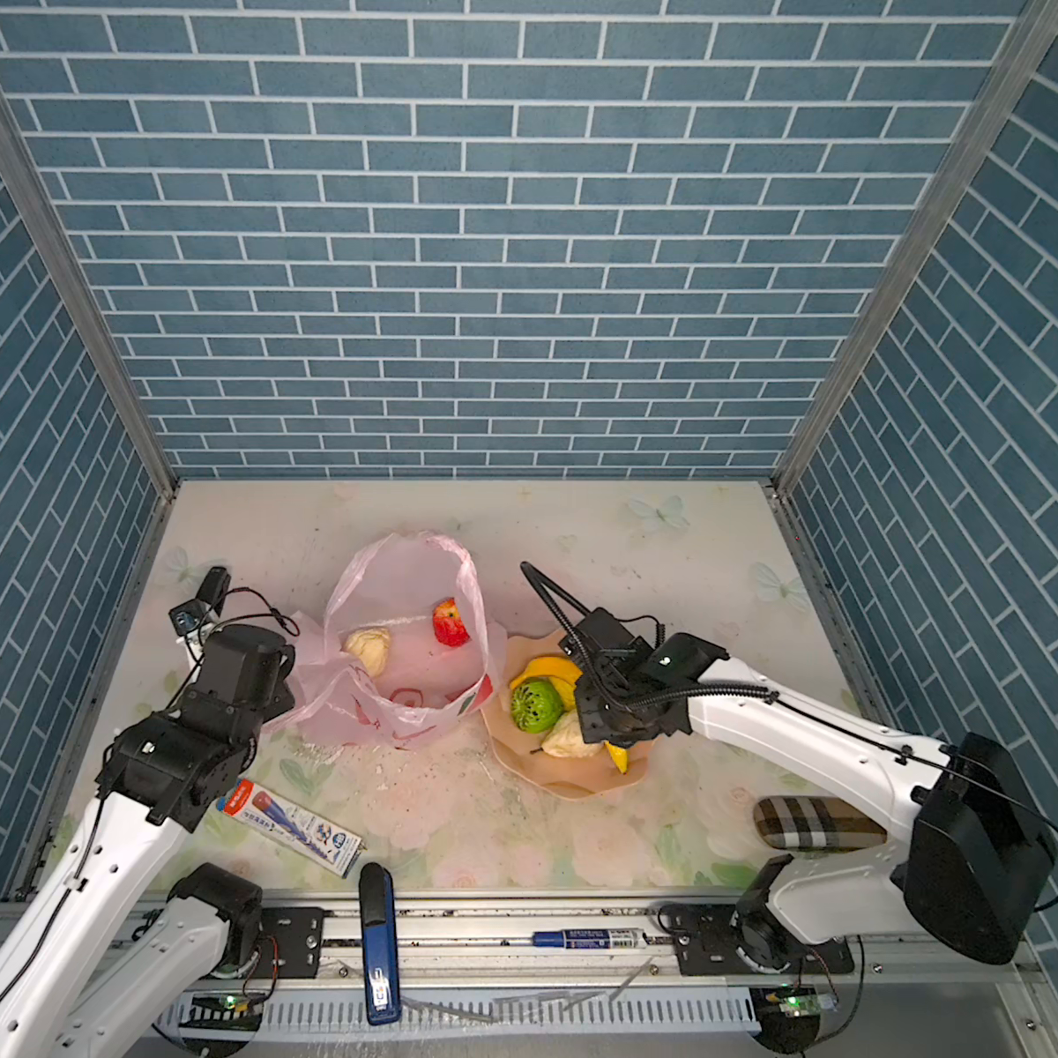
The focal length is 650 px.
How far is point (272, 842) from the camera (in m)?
0.822
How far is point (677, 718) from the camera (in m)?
0.584
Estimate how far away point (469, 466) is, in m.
1.260
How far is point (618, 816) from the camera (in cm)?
85.0
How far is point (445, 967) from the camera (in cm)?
74.3
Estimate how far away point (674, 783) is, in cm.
87.8
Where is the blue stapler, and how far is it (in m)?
(380, 954), 0.713 m
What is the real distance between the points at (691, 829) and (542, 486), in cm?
64.1
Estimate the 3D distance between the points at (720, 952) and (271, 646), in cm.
62.8
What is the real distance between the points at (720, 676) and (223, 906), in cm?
52.7
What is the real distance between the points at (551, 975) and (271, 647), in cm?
51.6
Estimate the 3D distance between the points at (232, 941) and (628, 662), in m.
0.484
